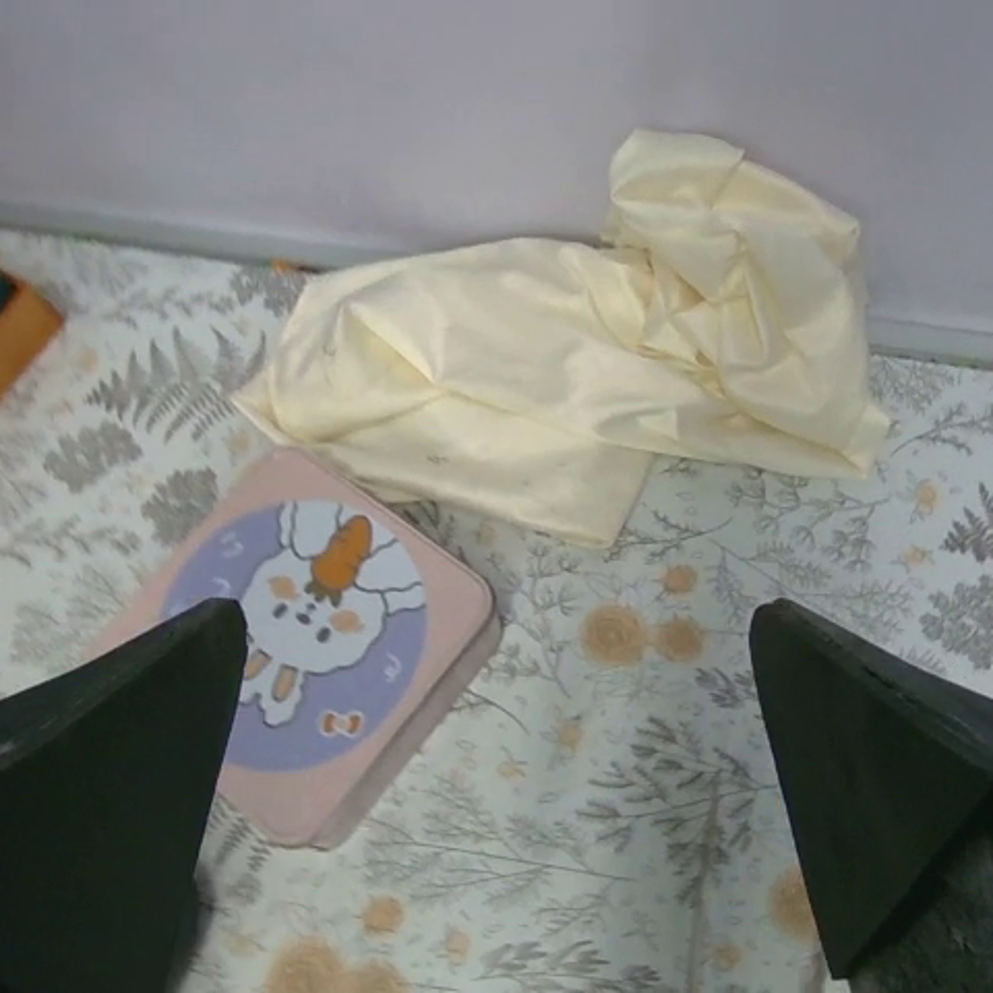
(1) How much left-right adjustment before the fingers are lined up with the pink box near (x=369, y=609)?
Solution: Roughly 7.8 cm to the left for the pink box.
